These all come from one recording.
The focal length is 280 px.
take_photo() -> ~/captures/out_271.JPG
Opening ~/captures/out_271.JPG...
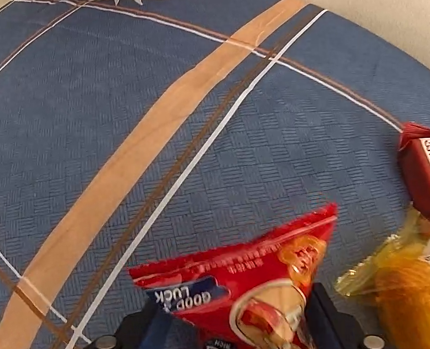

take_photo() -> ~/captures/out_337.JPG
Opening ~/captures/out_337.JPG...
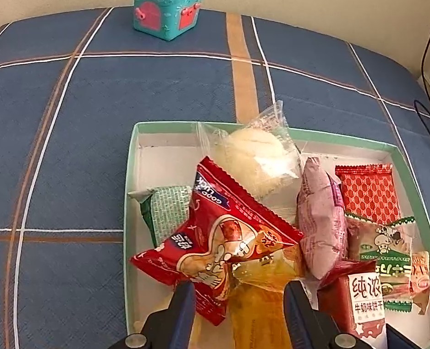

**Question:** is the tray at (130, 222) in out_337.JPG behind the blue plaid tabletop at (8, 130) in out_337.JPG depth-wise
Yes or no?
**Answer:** No

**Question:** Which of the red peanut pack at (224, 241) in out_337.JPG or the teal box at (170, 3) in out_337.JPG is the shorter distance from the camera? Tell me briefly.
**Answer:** The red peanut pack is the nearer one.

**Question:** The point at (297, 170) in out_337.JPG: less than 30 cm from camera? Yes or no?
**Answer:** Yes

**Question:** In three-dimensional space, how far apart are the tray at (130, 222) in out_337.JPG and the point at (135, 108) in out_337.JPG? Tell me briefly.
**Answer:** About 13.4 cm.

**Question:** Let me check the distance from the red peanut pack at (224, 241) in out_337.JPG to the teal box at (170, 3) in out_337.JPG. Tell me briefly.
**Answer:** My estimate is 30.8 cm.

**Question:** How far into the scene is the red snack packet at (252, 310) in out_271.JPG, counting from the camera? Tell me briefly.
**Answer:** Somewhere near 7.6 cm.

